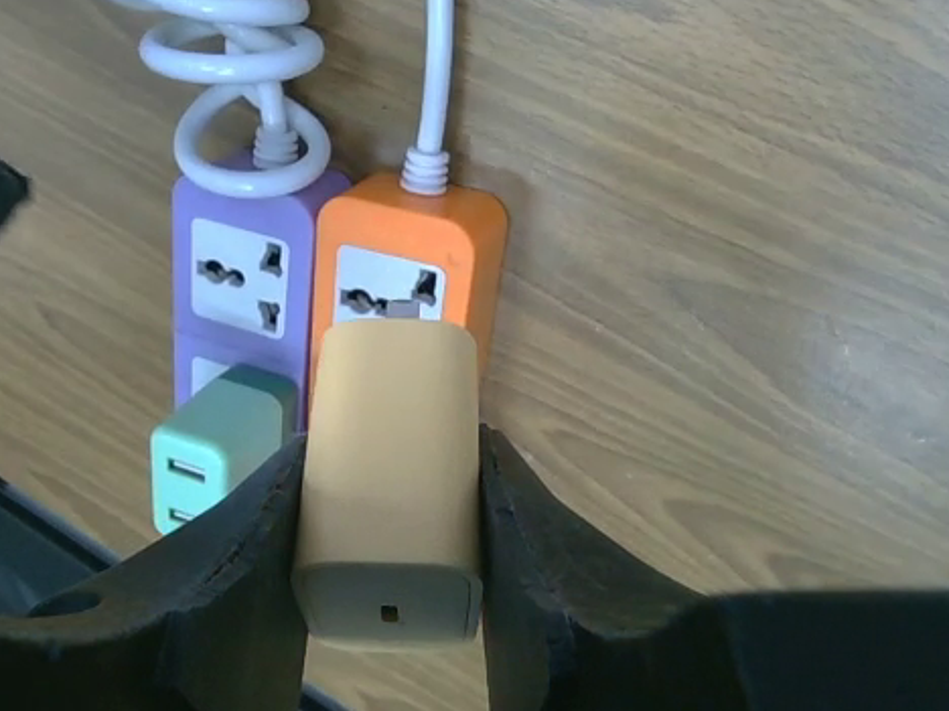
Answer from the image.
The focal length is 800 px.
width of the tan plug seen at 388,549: 26mm
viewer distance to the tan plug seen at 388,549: 111mm
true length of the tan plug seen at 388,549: 52mm
